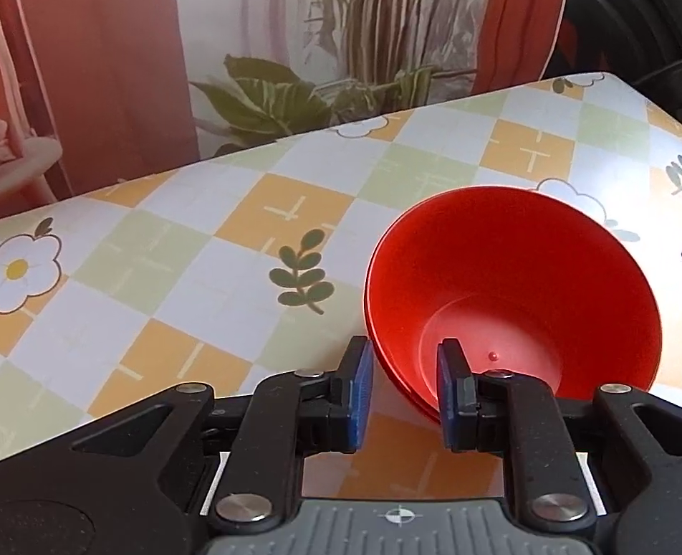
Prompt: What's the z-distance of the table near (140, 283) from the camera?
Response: 0.254 meters

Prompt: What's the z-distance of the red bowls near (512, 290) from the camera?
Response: 0.227 meters

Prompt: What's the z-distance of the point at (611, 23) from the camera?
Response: 0.527 meters

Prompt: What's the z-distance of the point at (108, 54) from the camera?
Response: 0.339 meters

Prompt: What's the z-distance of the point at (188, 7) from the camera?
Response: 0.340 meters

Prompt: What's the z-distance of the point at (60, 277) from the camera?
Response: 0.255 meters

